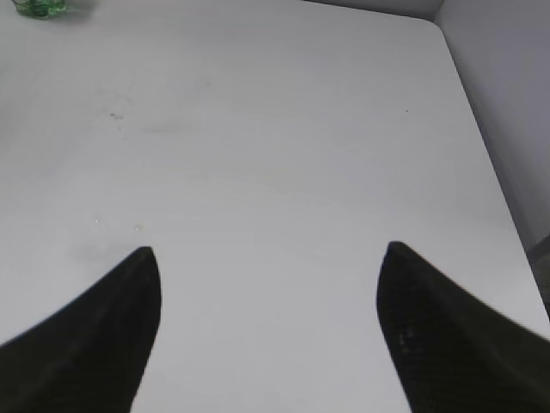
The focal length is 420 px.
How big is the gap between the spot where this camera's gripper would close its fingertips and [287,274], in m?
0.226

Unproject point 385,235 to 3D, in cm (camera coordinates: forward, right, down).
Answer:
(38.2, 9.8, 4.0)

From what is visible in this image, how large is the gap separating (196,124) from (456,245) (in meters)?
0.279

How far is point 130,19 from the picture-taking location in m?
0.536

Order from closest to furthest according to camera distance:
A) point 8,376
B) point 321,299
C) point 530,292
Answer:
1. point 8,376
2. point 321,299
3. point 530,292

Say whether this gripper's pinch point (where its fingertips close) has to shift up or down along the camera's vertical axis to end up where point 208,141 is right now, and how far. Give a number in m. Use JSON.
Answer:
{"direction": "up", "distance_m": 0.075}

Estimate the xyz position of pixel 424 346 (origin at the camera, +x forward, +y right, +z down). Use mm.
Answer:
(93, 32, 34)

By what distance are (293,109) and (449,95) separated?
20.3cm

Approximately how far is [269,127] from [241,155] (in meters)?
0.051

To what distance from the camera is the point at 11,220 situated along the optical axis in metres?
0.341

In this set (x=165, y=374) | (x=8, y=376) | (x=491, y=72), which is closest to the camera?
(x=8, y=376)

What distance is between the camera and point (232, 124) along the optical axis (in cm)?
44.5

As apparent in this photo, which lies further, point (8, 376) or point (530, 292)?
point (530, 292)

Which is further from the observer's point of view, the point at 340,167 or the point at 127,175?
the point at 340,167

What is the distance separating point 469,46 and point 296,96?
26.1cm

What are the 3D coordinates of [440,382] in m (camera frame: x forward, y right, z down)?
(0.086, 0.033, 0.039)

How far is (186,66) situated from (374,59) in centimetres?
24.1

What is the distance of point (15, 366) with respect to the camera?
0.067 m

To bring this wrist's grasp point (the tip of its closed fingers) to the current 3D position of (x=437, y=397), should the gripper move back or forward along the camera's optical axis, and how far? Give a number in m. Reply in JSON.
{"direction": "back", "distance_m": 0.034}

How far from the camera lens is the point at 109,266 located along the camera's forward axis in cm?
32.6

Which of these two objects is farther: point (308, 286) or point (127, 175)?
point (127, 175)

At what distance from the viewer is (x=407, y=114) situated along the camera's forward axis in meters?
0.492

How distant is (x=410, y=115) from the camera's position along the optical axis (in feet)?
1.612

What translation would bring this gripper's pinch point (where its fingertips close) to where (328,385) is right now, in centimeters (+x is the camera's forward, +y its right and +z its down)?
(17.2, 3.7, 10.9)

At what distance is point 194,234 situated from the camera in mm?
355

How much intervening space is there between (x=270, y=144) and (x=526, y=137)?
0.276 meters

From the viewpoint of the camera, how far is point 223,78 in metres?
0.489
